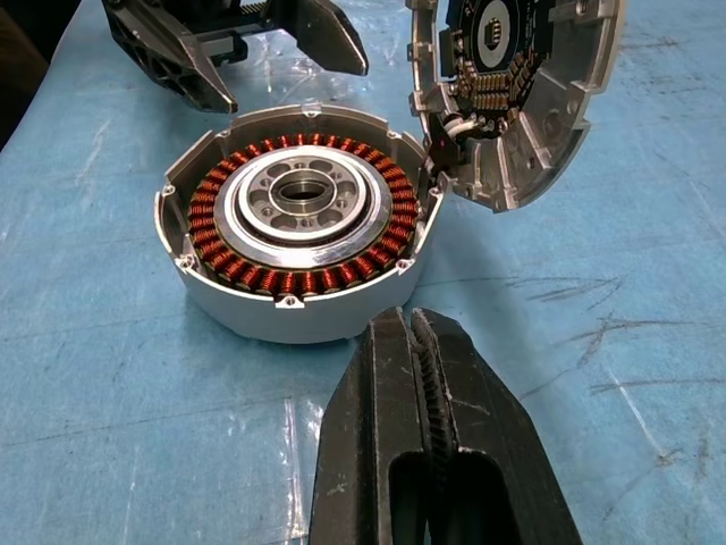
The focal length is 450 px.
Ranking pixel 700,182 and pixel 276,172 by distance from the camera, which comes out farther?

Pixel 700,182 is the more distant one.

How far is pixel 276,172 away from pixel 700,182? [millimeters]

Approximately 183 millimetres.

Could you estimate how far pixel 674,496 is from the camera? [millimeters]

Around 120 millimetres.

Out of pixel 267,405 and pixel 528,30, which one is the farther away?

Pixel 267,405, I'd say.

Find the distance between pixel 177,246 and the camera. [millimeters]

Maybe 146 millimetres.

distance camera pixel 87,349
[millimeters]

142 millimetres or so.

